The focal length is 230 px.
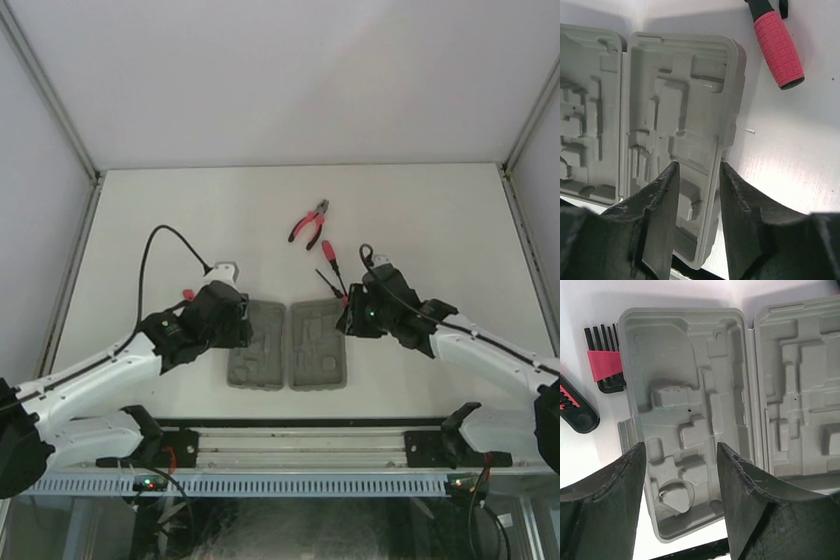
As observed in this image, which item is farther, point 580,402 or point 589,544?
point 580,402

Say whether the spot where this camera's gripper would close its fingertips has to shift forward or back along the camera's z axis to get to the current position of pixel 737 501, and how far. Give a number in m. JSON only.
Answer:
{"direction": "back", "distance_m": 0.053}

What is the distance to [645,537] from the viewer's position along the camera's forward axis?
0.247 meters

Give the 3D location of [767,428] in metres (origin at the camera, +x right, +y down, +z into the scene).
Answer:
(0.074, 0.009, 0.256)

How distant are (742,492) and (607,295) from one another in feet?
0.684

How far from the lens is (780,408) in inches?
9.75

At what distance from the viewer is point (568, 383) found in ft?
0.631

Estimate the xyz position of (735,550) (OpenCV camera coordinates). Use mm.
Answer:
(15, 58, 101)

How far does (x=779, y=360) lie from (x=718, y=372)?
0.065 m

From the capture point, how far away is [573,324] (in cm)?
19.7

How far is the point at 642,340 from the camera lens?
0.187 m

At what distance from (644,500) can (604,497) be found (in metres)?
0.183

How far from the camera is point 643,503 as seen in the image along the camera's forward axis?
0.240 meters

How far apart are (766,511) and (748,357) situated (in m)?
0.200

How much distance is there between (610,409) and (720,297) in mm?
157

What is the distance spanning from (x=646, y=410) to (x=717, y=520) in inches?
5.37

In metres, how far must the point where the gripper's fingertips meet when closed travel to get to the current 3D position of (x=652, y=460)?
0.059

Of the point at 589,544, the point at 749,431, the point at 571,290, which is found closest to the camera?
the point at 589,544

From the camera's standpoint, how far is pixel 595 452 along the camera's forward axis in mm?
219

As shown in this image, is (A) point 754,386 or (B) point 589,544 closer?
(B) point 589,544

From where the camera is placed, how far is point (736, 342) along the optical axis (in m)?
0.235

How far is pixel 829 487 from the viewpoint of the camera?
26.4 centimetres

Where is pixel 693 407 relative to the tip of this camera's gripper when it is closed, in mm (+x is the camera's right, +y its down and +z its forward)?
(6, -31, 68)

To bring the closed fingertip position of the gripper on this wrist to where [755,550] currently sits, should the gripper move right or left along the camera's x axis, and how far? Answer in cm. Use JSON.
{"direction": "right", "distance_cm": 3.2}

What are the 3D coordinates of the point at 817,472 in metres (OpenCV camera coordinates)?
(0.136, 0.061, 0.272)

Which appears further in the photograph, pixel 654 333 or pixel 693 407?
pixel 693 407

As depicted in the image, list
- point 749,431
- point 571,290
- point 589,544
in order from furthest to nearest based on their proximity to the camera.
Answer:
1. point 749,431
2. point 571,290
3. point 589,544
